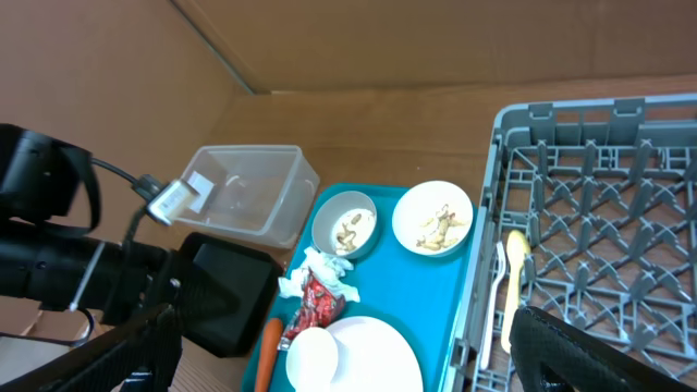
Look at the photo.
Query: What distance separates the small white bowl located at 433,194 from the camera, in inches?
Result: Looks like 22.1 inches.
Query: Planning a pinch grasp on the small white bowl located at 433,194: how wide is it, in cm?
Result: Maybe 11.3 centimeters.
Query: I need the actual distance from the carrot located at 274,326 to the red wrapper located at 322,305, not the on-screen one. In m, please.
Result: Close to 0.113 meters.
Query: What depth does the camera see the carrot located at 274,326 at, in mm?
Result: Roughly 579 millimeters from the viewpoint.
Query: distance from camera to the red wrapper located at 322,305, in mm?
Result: Close to 522 millimeters.
